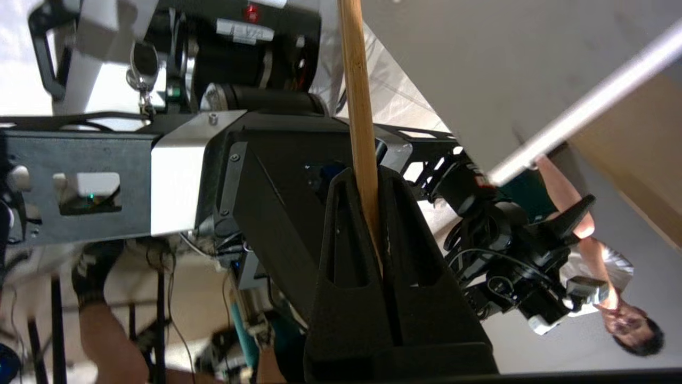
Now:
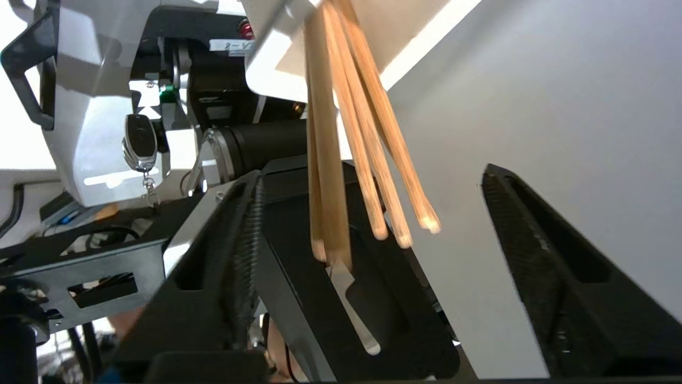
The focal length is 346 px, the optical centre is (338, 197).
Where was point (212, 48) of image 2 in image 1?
[218, 30]
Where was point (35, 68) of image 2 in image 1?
[54, 36]
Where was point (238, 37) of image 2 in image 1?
[242, 19]
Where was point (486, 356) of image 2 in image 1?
[453, 108]
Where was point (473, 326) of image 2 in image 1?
[440, 88]
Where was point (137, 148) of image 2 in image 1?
[140, 66]
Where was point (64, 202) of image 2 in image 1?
hidden
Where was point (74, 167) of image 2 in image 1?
hidden
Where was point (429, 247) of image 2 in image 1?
[398, 42]
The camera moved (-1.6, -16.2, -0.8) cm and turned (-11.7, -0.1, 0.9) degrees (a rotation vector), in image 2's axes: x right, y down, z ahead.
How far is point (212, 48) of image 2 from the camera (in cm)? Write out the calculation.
Same point in image 1: (218, 30)
Lens distortion: small
Without the rotation = (218, 30) rotated by (11.7, 0.1, -0.9) degrees = (199, -66)
Parallax in y = -66 - 48 = -114 px
Pixels from centre = -66 - 197 = -263 px
Depth = (focal length · move down - pixels from centre · move ahead) / parallax = (346 · (-16.2) - (-263) · (-0.8)) / (-114) = (-5605.2 - 210.4) / (-114) = -5815.6 / (-114) = 51.0 cm
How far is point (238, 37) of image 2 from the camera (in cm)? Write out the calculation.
Same point in image 1: (242, 19)
Lens distortion: small
Without the rotation = (242, 19) rotated by (11.7, 0.1, -0.9) degrees = (225, -80)
Parallax in y = -80 - 37 = -117 px
Pixels from centre = -80 - 197 = -277 px
Depth = (focal length · move down - pixels from centre · move ahead) / parallax = (346 · (-16.2) - (-277) · (-0.8)) / (-117) = (-5605.2 - 221.6) / (-117) = -5826.8 / (-117) = 49.8 cm
